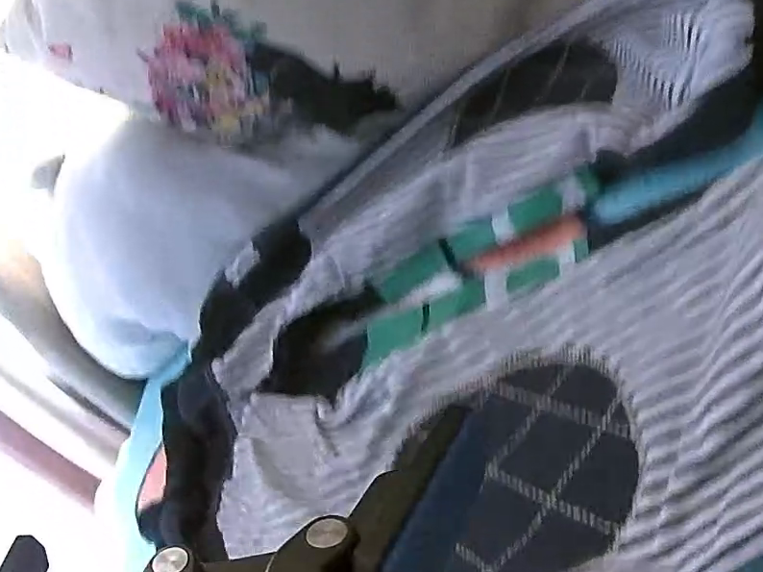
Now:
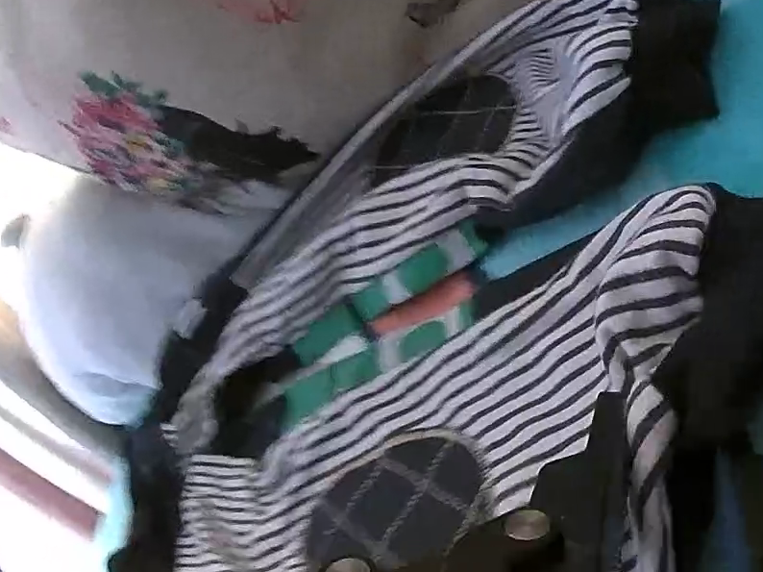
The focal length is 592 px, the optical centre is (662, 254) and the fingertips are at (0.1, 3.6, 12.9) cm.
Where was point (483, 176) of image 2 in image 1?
[604, 128]
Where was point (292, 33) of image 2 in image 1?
out of view
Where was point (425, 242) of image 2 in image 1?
[540, 185]
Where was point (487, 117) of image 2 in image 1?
[587, 80]
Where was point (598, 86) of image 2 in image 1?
[726, 50]
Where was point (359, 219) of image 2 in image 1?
[469, 161]
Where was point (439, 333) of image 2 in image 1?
[552, 267]
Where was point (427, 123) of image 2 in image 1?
[519, 83]
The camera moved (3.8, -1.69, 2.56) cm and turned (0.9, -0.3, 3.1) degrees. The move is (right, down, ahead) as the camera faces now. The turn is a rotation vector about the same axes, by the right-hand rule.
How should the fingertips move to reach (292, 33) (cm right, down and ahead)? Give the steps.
Same point in image 1: out of view, so can't triangulate
Depth: about 20.2 cm
Right of the camera: about -15.7 cm
Down from the camera: about -9.4 cm
Offset = (right, down, depth) - fingertips = (-15.7, -9.4, 20.2) - (0.1, 3.6, 12.9) = (-15.8, -13.0, 7.3) cm
Is that point where the fingertips would close? no
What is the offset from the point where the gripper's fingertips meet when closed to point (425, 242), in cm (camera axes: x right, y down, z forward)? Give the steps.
Same point in image 1: (540, 185)
Lens distortion: too large to triangulate
Depth: about 20.3 cm
Right of the camera: about -8.6 cm
Down from the camera: about -0.4 cm
Offset = (right, down, depth) - fingertips = (-8.6, -0.4, 20.3) - (0.1, 3.6, 12.9) = (-8.7, -4.0, 7.4) cm
Is that point where the fingertips would close? no
